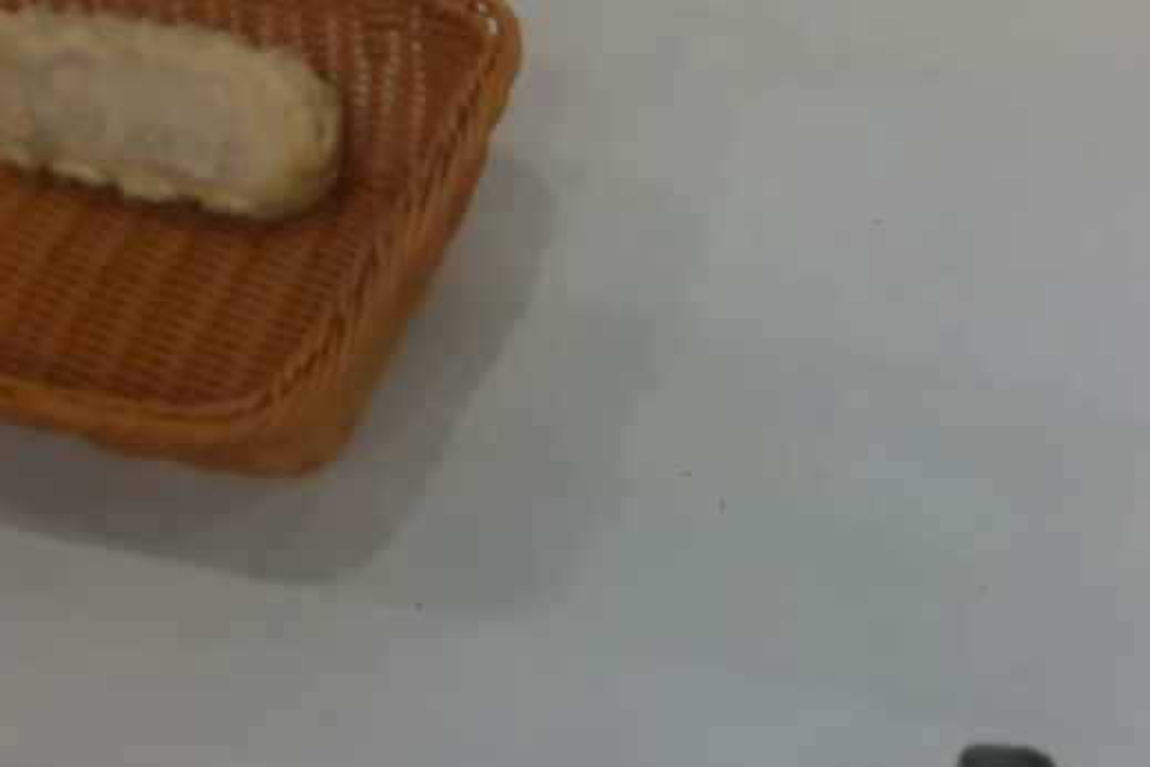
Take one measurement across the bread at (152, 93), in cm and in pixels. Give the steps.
True size ≈ 6.4 cm
Endpoints: (135, 197), (164, 25)
Size in pixels = √((164 − 135)² + (197 − 25)²) = 174 px
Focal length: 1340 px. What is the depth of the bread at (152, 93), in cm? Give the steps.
Depth = focal length × true size / size in pixels = 1340 × 6.4 / 174 = 49.3 cm
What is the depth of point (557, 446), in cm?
48.2
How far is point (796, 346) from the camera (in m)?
0.50
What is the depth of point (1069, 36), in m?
0.57
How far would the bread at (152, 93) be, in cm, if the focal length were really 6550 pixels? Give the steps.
Depth = focal length × true size / size in pixels = 6550 × 6.4 / 174 = 240.9 cm
